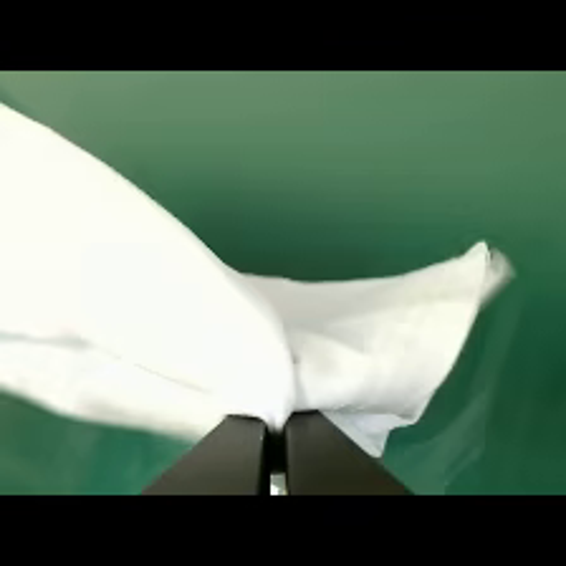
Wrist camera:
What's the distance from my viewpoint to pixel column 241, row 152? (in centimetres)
41.1 centimetres
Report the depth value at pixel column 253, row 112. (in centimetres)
41.0 centimetres
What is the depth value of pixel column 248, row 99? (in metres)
0.411 metres
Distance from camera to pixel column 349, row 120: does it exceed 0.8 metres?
no
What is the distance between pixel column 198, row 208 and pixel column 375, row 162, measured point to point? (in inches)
5.1 inches
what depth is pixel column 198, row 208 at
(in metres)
0.413 metres
